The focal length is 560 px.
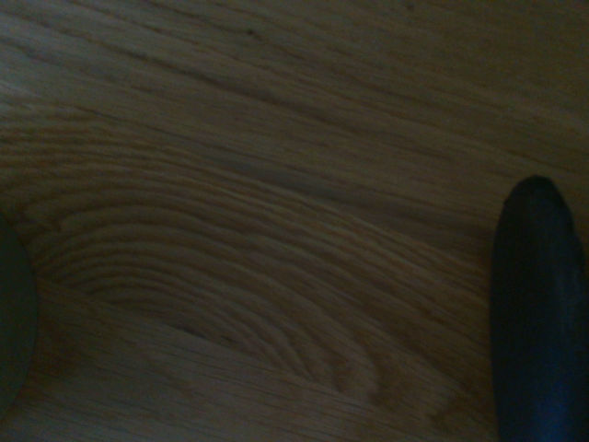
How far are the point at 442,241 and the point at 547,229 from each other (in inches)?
1.59

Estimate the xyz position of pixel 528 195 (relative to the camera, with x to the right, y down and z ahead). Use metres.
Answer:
(0.060, -0.005, 0.145)

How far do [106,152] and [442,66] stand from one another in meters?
0.110

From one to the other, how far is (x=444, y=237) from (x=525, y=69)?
6.1 cm

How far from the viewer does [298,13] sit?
0.598ft

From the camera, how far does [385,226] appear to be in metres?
0.174

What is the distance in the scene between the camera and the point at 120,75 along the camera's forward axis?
0.178 metres

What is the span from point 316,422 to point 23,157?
0.120 metres

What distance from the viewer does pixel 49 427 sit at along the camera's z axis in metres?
0.163

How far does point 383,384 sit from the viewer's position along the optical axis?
0.551 ft

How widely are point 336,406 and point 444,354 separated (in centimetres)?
3.6

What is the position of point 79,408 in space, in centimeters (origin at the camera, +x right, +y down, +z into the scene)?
(-6.3, 5.6, 16.4)

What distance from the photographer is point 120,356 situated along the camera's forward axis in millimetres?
166

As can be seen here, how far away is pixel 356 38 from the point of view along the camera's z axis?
182mm

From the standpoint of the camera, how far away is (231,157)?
0.176 meters

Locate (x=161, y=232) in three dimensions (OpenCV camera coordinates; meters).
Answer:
(-0.041, 0.005, 0.172)

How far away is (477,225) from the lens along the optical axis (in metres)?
0.175

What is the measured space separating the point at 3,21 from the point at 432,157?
143 mm
